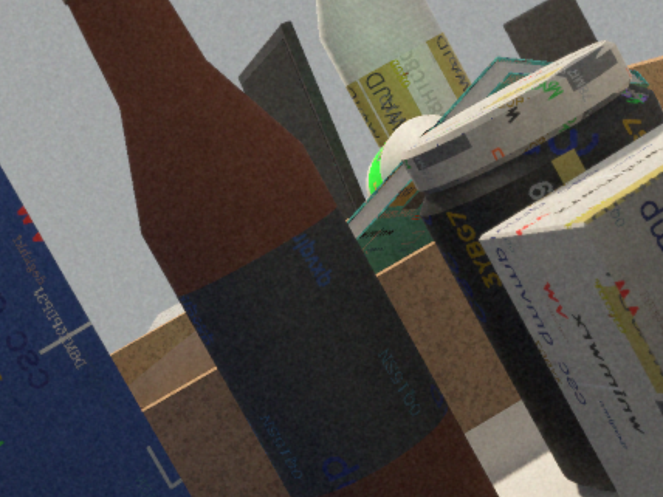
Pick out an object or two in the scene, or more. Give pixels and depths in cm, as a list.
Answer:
- bottle (273,274): 38.8 cm

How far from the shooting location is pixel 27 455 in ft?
1.143

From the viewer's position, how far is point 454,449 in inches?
16.07

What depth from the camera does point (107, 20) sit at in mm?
394

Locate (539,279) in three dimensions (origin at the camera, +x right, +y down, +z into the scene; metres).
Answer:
(0.051, 0.008, 0.313)

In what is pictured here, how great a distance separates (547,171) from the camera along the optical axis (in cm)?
35.5

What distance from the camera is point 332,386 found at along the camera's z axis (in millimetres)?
391

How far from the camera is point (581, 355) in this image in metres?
0.315

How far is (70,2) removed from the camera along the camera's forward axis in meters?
0.400

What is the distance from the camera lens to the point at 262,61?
3.237ft

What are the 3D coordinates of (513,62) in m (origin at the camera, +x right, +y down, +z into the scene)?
(0.083, -0.085, 0.578)

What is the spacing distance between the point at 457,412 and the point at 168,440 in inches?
4.62
